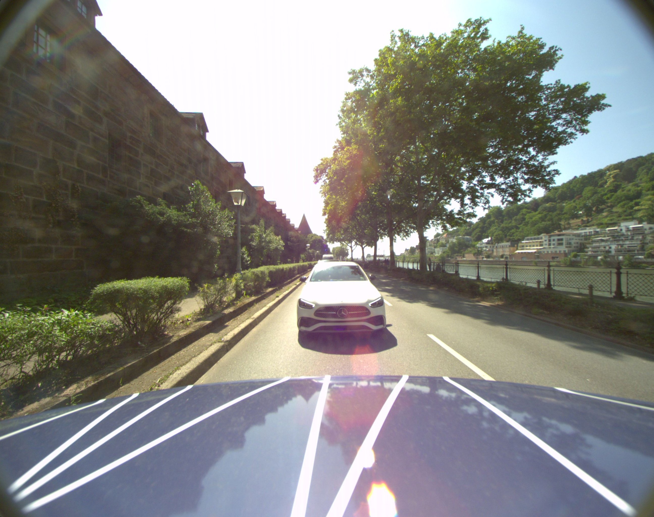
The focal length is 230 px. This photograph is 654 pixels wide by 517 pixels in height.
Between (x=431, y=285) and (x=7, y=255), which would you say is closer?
(x=7, y=255)

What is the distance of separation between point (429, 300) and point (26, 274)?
12.4 m

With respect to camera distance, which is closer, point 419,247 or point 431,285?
point 431,285

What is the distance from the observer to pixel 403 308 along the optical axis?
7.59m

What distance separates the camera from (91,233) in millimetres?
7410

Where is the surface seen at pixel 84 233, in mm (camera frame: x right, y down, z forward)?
(-7729, -884, 7292)

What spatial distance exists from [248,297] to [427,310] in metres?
5.82

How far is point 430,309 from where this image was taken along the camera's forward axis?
25.2 ft

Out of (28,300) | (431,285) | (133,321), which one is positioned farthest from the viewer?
(431,285)

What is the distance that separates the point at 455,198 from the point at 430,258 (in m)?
7.68

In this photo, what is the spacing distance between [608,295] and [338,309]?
1070 centimetres

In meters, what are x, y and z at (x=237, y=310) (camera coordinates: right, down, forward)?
(-2.36, 1.27, 5.97)

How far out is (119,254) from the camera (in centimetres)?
782

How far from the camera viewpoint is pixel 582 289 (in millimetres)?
9109

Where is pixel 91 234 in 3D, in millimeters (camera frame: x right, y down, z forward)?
(-7642, -857, 7403)

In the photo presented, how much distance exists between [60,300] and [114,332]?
4.77m

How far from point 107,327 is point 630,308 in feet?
44.0

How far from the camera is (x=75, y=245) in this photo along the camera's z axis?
7.09 m

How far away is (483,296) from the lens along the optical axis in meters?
8.72

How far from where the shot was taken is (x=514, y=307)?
731cm

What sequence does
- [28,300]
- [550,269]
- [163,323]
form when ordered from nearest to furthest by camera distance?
1. [163,323]
2. [28,300]
3. [550,269]

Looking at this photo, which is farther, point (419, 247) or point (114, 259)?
point (419, 247)

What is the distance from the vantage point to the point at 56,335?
2317mm
